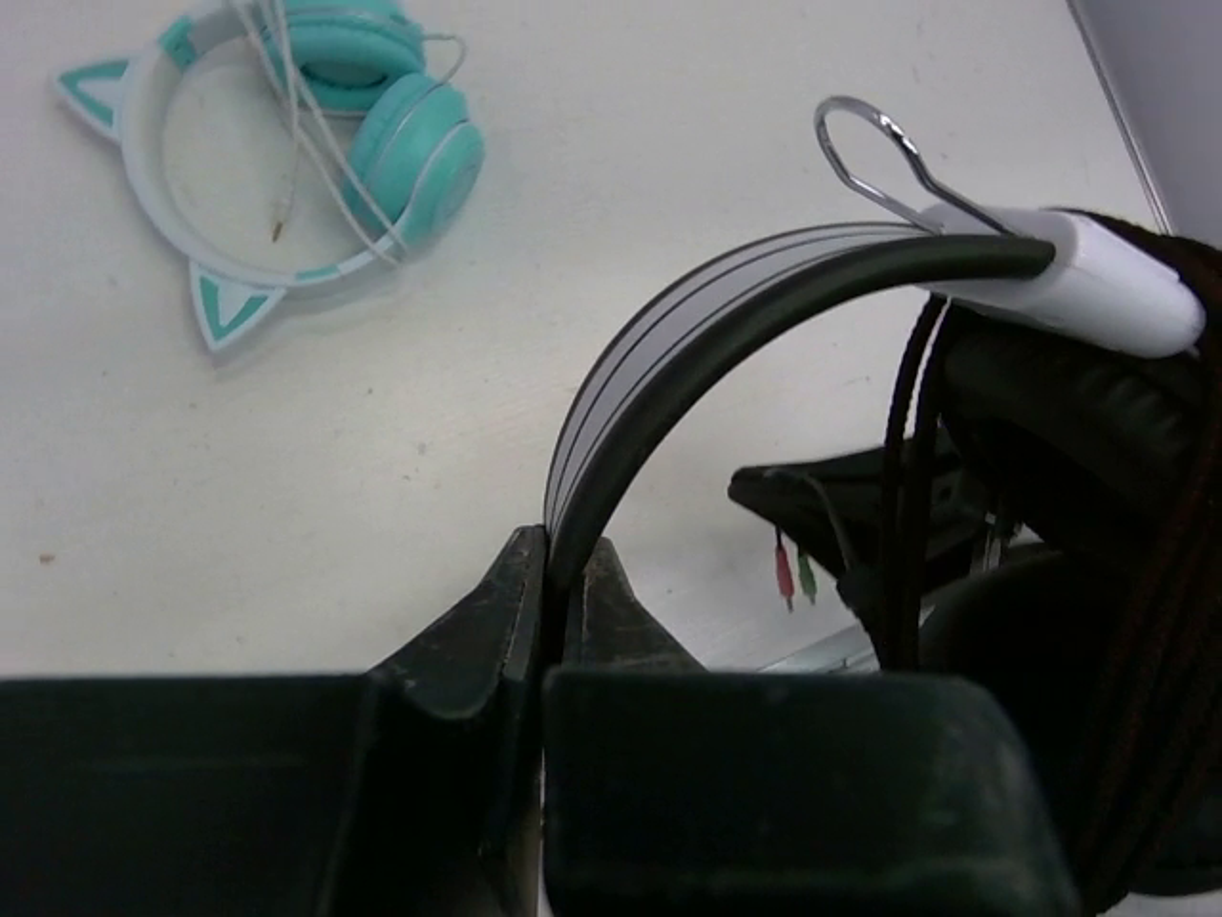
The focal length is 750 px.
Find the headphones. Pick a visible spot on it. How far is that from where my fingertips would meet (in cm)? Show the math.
Where the fingertips would meet: pixel (569, 550), depth: about 14.9 cm
Headphones: pixel (413, 163), depth: about 40.1 cm
Ahead = object depth - fingertip depth = 40.1 - 14.9 = 25.2 cm
Right of the fingertips: about -9.3 cm
Down from the fingertips: about -17.9 cm
Distance = sqrt(ahead^2 + right^2 + down^2) = sqrt(25.2^2 + (-9.3)^2 + (-17.9)^2) = 32.3 cm
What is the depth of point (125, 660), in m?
0.394
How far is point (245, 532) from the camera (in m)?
0.418
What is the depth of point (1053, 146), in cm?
62.4
